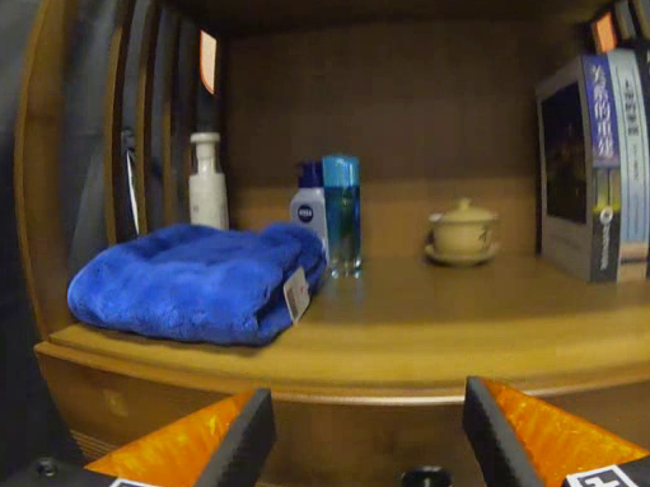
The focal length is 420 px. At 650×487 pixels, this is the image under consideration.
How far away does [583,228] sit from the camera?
35.2 centimetres

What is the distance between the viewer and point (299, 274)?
0.33m

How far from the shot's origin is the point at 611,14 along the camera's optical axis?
0.36 meters

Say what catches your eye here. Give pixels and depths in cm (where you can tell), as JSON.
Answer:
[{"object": "taller clear blue bottle", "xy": [342, 210]}, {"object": "countertop", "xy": [505, 328], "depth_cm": 25.6}, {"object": "saucer", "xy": [463, 260], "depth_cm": 45.1}]

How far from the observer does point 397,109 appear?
53.1cm

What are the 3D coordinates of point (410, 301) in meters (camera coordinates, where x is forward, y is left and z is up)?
(0.338, -0.070, -0.056)

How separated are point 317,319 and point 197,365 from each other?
10.6 cm

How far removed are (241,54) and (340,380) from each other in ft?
1.83

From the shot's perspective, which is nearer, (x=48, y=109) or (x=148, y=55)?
(x=48, y=109)

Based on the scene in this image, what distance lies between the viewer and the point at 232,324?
0.774ft

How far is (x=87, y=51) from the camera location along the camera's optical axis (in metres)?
0.28

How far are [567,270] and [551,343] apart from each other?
0.21m

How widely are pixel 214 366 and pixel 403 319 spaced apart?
5.54 inches

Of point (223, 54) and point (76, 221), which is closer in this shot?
point (76, 221)

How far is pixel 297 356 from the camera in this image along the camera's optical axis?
243mm

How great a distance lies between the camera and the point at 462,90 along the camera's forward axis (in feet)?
1.67

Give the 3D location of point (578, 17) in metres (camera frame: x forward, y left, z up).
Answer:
(0.416, -0.345, 0.361)

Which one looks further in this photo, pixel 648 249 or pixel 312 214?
pixel 312 214
